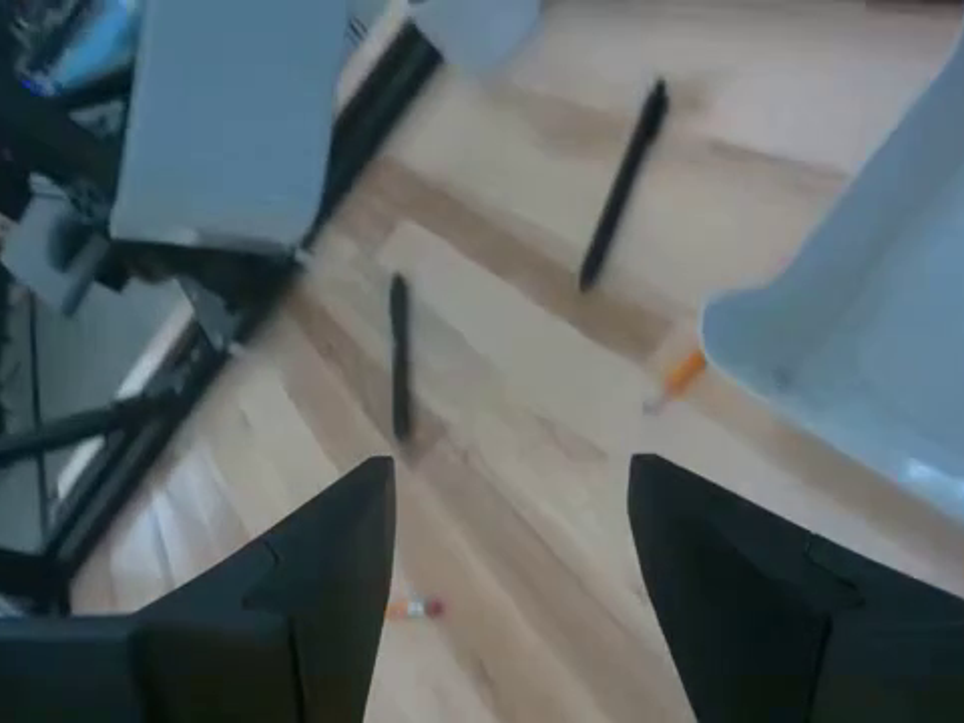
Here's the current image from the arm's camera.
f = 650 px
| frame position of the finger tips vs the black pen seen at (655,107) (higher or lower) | Lower |
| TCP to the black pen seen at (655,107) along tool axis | 33.0 cm |
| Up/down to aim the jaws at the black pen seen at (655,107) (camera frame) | Up |
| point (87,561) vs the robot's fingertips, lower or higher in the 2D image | Lower |
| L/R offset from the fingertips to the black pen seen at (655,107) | Right 11.4 cm |
